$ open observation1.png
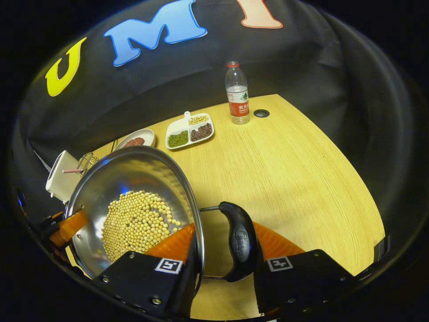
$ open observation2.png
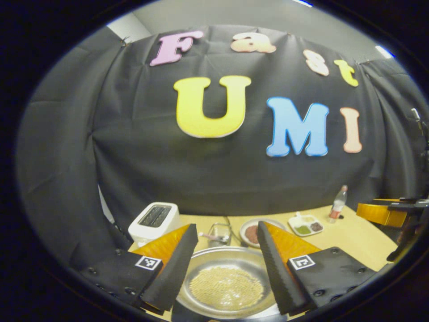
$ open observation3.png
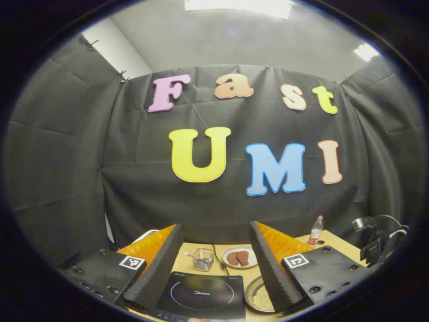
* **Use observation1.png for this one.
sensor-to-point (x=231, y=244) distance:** 0.093 meters.
